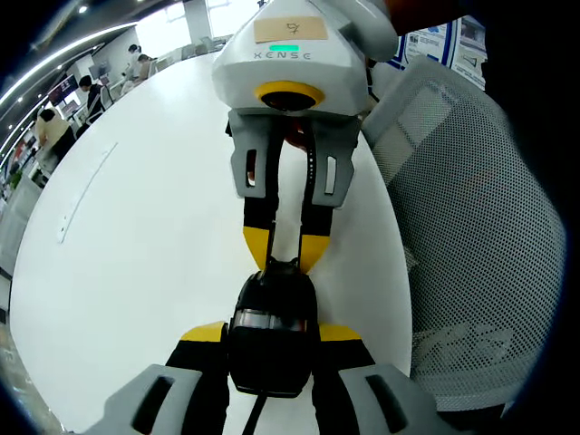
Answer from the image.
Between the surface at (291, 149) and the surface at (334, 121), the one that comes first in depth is the surface at (334, 121).
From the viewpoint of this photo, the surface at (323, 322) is 0.156 m away.
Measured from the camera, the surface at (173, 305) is 0.165 m away.
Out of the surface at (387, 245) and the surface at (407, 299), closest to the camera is the surface at (407, 299).
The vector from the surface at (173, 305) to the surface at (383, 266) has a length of 0.222 m.
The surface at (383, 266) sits 0.178 m from the camera.
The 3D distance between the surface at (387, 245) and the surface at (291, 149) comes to 0.187 m.
